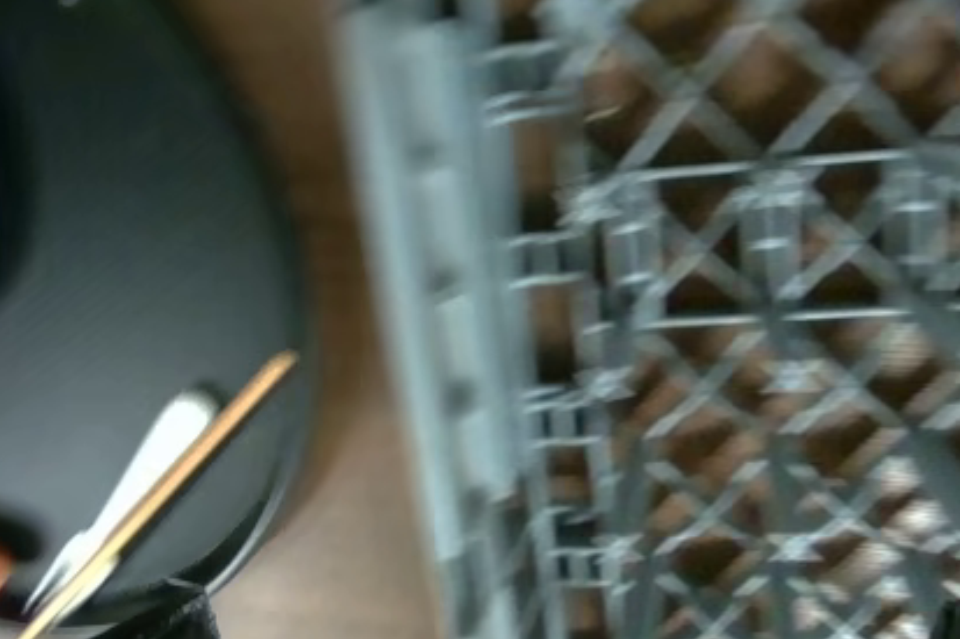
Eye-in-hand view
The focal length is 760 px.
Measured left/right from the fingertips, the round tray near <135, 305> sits 20.3 cm to the left.
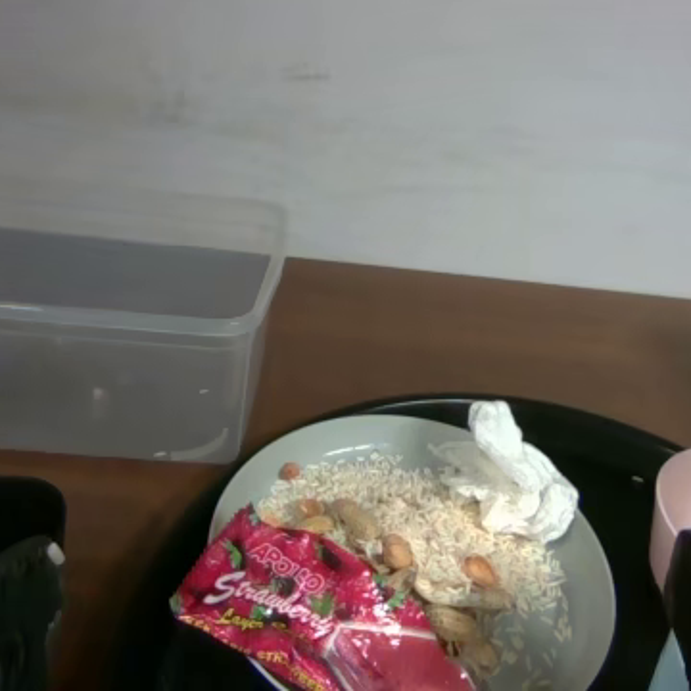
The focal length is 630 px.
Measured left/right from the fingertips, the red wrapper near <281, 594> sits 3.4 cm to the left.
